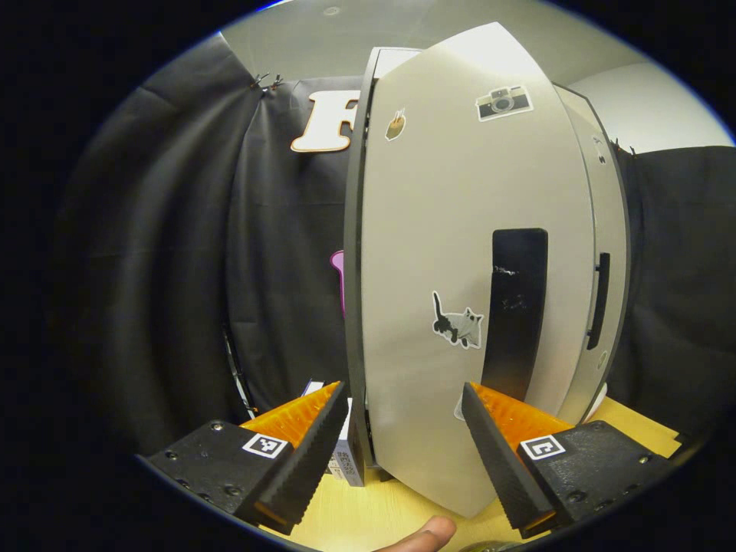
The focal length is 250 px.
Input: How far is the spot at pixel column 219, row 355 from where the picture was taken? [inches]
Output: 21.8 inches
Input: Of the spot at pixel column 303, row 388 and the spot at pixel column 363, row 394, which lies nearer to the camera?
Output: the spot at pixel column 363, row 394
Input: Find the real distance, not the image one, between the spot at pixel column 217, row 239 and the spot at pixel column 333, row 252. [inches]
Output: 13.3 inches
Input: Compute the depth of the spot at pixel column 383, row 142 in camera coordinates. [inches]
Output: 9.9 inches
Input: Distance from the spot at pixel column 386, row 320 to the spot at pixel column 383, row 142? [inches]
Output: 9.2 inches
Input: Say the depth of the spot at pixel column 217, row 239. [inches]
Output: 22.6 inches
